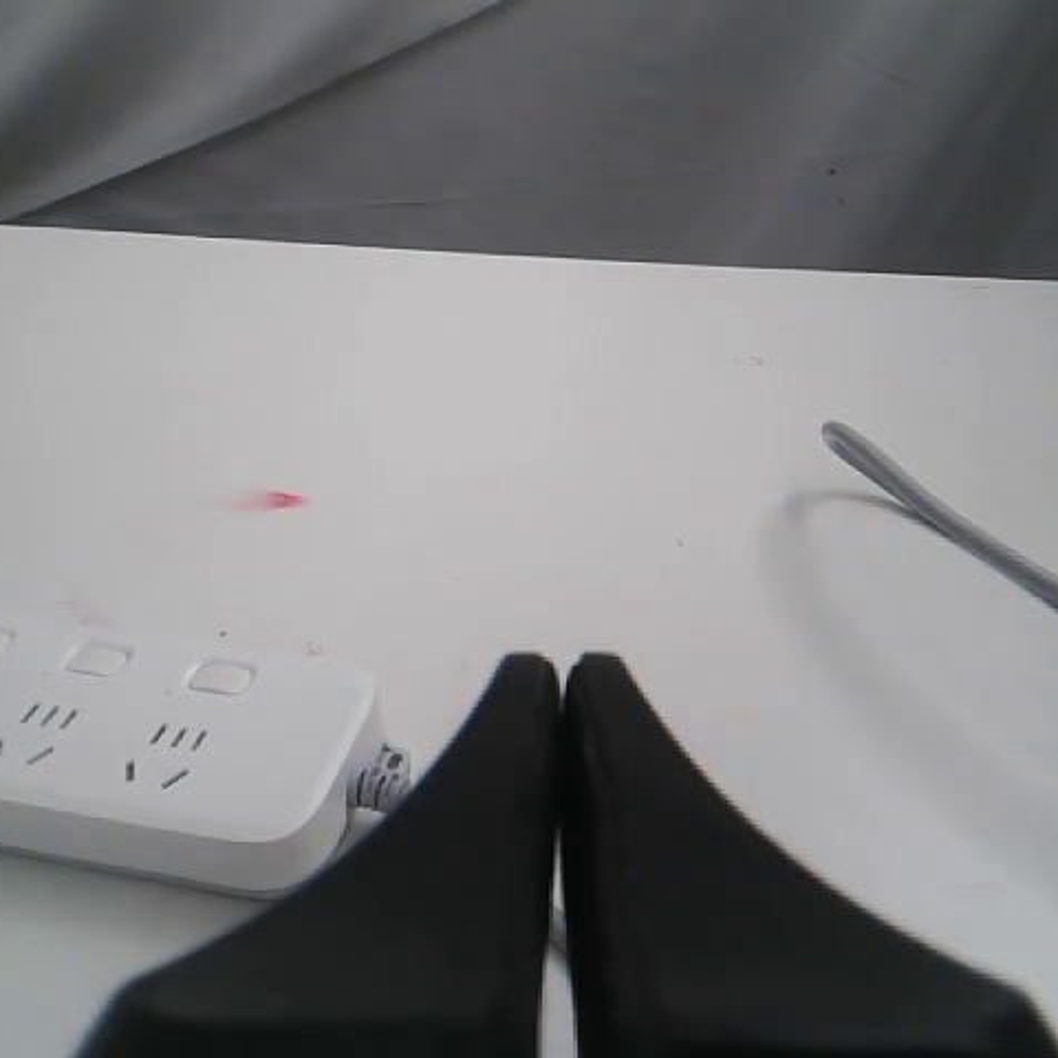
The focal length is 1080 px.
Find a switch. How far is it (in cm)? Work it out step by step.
Location: (219, 677)
Edges: (190, 677), (252, 677)
Apparent span = 252 - 190 = 62 px
True span ≈ 1.9 cm
Depth = focal length × true span / apparent span = 1080 × 1.9 / 62 = 33.1 cm
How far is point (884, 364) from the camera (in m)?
0.577
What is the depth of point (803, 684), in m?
0.378
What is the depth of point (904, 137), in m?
1.154
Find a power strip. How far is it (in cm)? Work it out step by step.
Location: (159, 759)
Edges: (87, 863), (118, 633)
Apparent span = √((118 - 87)² + (863 - 633)²) = 232 px
True span ≈ 7.1 cm
Depth = focal length × true span / apparent span = 1080 × 7.1 / 232 = 33.1 cm
